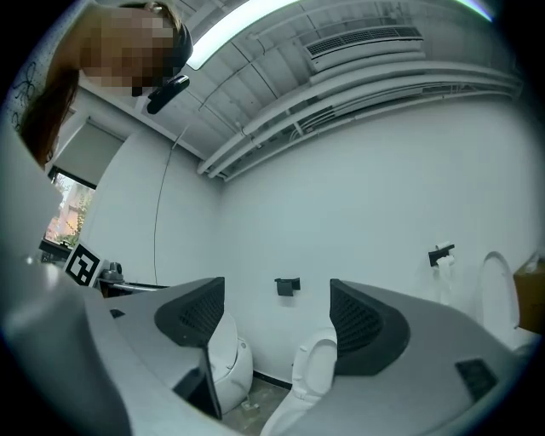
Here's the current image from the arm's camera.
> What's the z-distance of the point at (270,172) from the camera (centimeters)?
approximately 152.2 cm
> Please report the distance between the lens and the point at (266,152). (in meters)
approximately 1.709 m
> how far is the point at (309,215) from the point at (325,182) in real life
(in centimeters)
approximately 33.1 cm
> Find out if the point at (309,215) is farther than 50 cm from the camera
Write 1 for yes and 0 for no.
1
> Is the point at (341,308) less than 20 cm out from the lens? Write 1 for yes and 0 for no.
1
